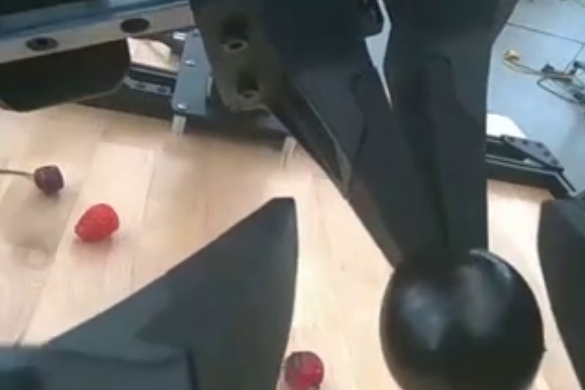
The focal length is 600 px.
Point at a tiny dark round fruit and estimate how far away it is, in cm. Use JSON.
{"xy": [460, 313], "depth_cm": 8.6}
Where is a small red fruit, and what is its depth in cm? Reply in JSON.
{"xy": [99, 222], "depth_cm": 40.1}
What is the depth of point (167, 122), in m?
0.570
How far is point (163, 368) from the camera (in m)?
0.060
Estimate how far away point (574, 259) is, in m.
0.086
